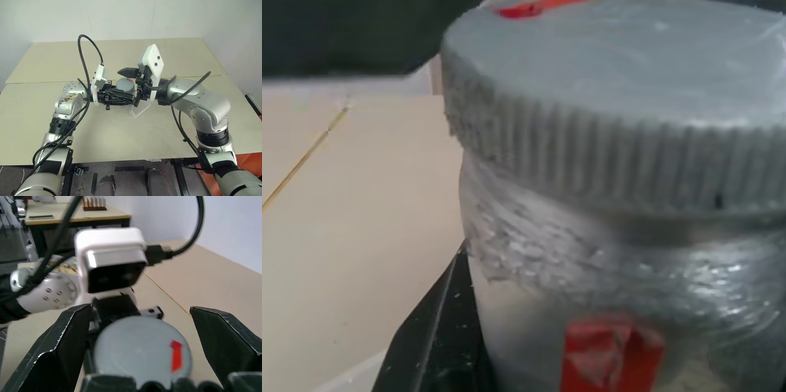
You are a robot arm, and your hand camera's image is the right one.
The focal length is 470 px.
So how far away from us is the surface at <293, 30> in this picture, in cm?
6.4 centimeters
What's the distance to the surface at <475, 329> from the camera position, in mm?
65 millimeters
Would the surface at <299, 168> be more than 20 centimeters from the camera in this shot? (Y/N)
Y
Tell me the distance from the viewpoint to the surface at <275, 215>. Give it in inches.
14.9 inches
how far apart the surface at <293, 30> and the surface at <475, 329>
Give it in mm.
47 millimeters
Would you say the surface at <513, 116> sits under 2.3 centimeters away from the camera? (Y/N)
N
